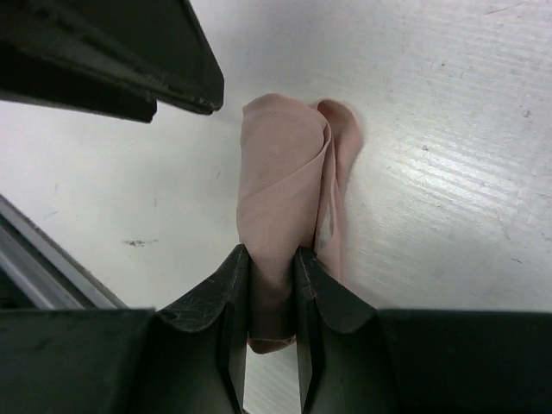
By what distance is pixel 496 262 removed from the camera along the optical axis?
126 millimetres

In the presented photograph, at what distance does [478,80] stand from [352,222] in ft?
0.25

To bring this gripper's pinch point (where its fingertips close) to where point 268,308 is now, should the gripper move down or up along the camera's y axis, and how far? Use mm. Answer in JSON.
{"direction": "down", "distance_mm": 21}

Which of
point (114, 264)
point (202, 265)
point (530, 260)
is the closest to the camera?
point (530, 260)

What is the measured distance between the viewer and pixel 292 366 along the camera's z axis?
159mm

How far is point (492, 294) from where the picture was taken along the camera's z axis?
12.6cm

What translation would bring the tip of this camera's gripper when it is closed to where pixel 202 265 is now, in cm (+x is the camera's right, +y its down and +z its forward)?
(-3.7, 1.4, 3.8)

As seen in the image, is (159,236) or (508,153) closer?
(508,153)

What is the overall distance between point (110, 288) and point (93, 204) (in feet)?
0.19

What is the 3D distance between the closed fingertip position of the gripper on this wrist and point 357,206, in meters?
0.04

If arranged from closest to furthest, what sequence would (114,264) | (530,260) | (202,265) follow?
1. (530,260)
2. (202,265)
3. (114,264)

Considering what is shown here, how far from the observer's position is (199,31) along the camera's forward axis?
10.4 centimetres

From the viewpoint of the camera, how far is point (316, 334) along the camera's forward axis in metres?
0.07

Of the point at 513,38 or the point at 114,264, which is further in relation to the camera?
the point at 114,264

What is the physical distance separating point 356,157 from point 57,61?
11.6 centimetres

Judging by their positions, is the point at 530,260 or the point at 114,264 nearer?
the point at 530,260

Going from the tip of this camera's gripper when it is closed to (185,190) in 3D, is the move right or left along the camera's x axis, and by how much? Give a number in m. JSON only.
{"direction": "left", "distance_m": 0.049}

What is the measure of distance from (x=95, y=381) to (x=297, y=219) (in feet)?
0.36

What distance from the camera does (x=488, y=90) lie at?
0.13 m

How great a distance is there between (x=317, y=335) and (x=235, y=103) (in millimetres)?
142

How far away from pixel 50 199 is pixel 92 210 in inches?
2.02

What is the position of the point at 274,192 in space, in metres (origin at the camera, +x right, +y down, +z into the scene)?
(0.000, -0.005, 0.134)

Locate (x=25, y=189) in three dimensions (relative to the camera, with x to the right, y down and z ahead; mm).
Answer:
(-202, -13, 272)

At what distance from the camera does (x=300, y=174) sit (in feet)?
0.45

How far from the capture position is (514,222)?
0.12 metres

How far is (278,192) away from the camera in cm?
13.4

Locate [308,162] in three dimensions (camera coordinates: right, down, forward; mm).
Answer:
(14, -17, 137)
